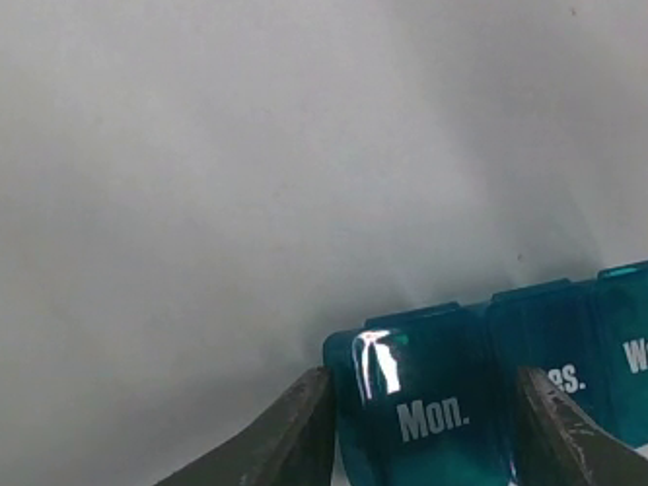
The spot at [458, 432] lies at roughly 14.5 cm from the camera.
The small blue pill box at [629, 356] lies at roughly 16.3 cm from the camera.
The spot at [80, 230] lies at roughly 14.8 cm from the camera.
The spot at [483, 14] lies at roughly 18.9 cm from the camera.
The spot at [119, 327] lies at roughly 14.7 cm from the camera.
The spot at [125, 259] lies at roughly 14.9 cm from the camera.
